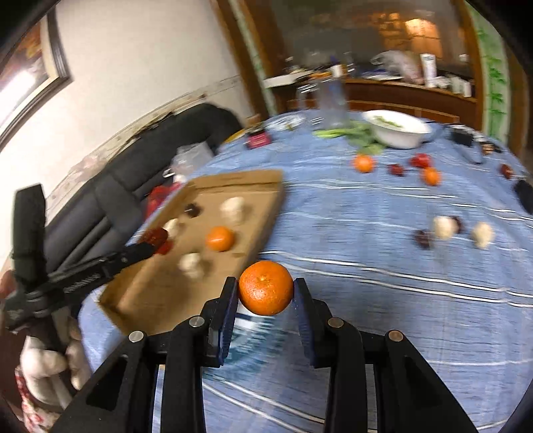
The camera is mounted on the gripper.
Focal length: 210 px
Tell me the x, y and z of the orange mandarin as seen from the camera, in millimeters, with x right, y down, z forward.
(1, 31, 106)
